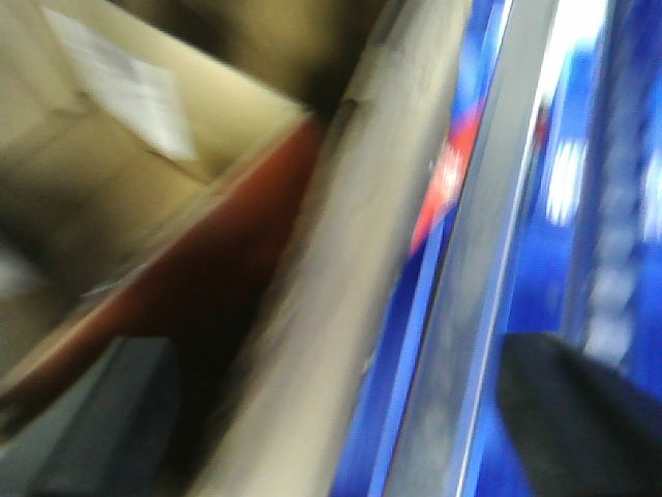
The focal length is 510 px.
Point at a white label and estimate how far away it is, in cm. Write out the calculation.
Location: (137, 90)
Opposite edges: (50, 25), (190, 131)
Apparent span = sqrt((190 - 50)^2 + (131 - 25)^2) = 176 px
Real span ≈ 11.1 cm
Distance = focal length * real span / apparent span = 510 * 11.1 / 176 = 32.2 cm
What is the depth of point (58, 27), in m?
0.326
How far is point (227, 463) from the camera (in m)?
0.125
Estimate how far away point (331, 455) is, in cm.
16.5
